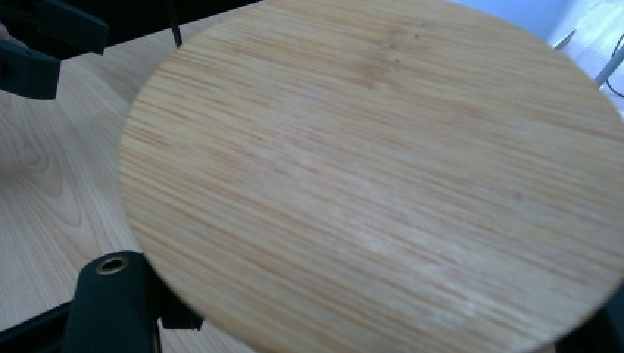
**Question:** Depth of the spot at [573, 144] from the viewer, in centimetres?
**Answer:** ~6.5 cm

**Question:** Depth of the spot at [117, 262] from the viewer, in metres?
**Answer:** ~0.074 m

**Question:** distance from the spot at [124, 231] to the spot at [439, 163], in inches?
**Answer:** ~9.0 in

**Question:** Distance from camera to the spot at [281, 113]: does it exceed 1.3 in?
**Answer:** yep

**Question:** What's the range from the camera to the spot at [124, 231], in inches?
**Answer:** ~8.9 in

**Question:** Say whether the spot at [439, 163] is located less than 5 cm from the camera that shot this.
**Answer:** nope

